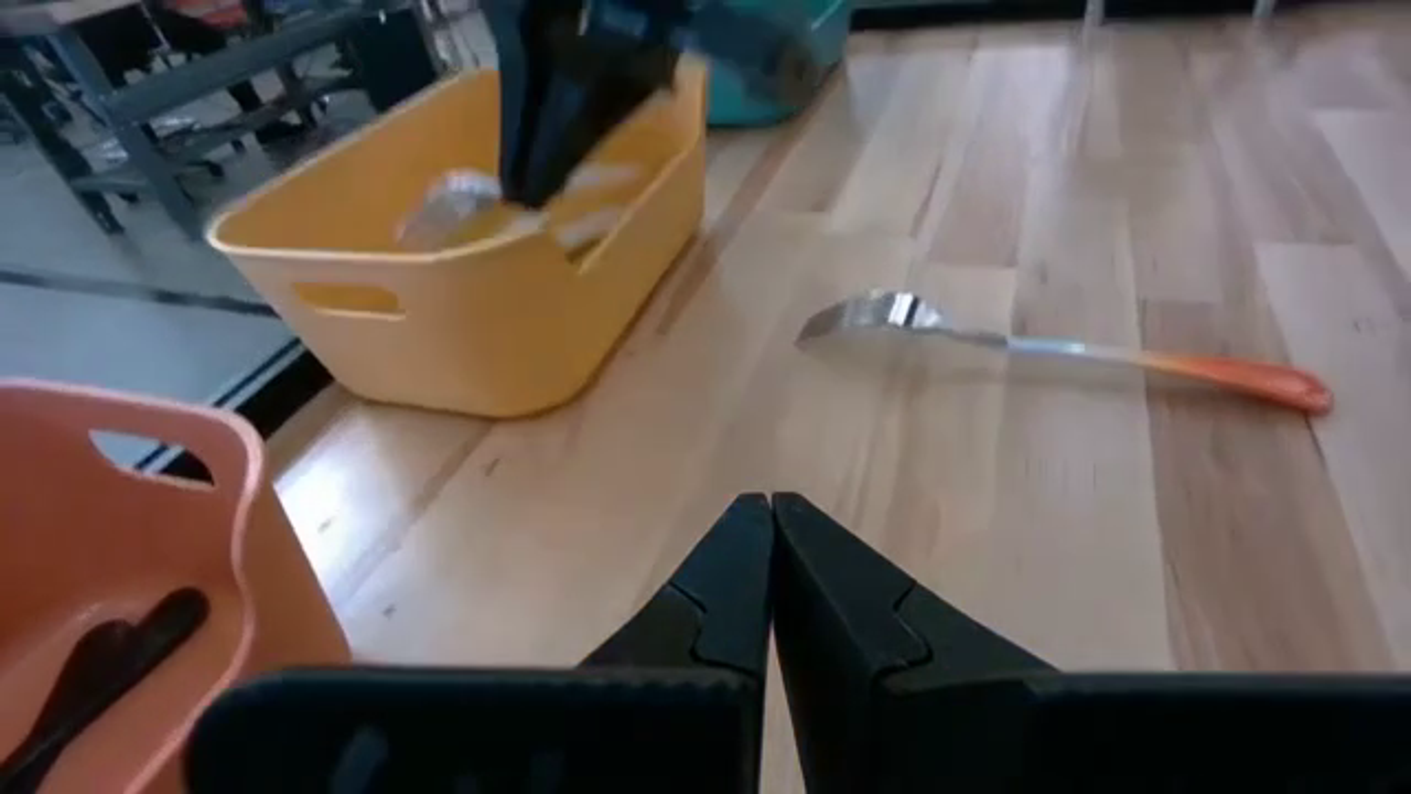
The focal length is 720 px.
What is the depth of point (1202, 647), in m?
0.170
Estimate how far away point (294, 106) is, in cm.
353.8
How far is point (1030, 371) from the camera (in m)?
0.254
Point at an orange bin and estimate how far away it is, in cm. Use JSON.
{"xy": [472, 329], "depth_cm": 23.3}
